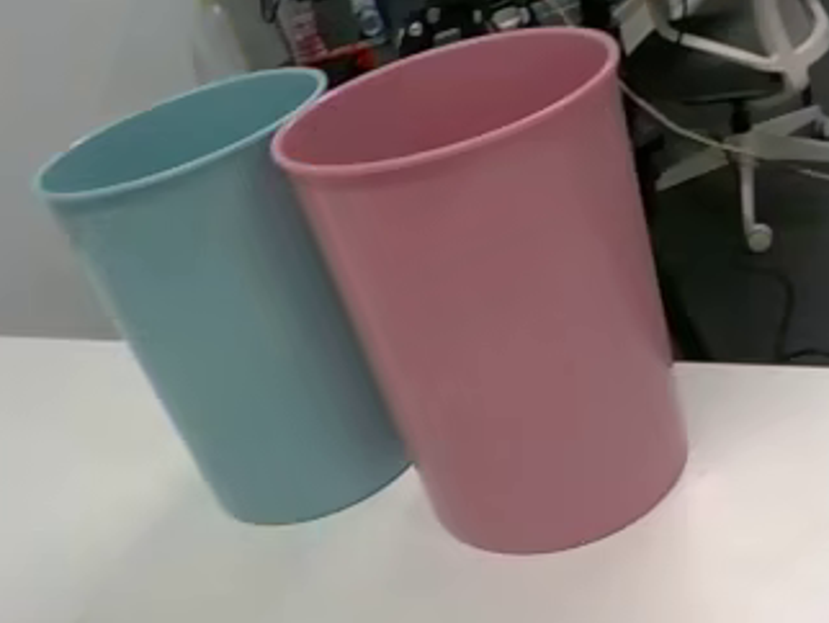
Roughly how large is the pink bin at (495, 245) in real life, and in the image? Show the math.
True size ≈ 26.6 cm
Edges: (424, 55), (635, 520)
Size in the image = √((635 - 424)² + (520 - 55)²) = 511 px
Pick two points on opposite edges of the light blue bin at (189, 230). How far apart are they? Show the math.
True size ≈ 26.1 cm
Edges: (173, 99), (264, 522)
Size in the image = √((264 - 173)² + (522 - 99)²) = 433 px
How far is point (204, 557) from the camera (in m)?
0.591
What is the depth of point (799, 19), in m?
2.388
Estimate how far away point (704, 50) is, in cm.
230.2
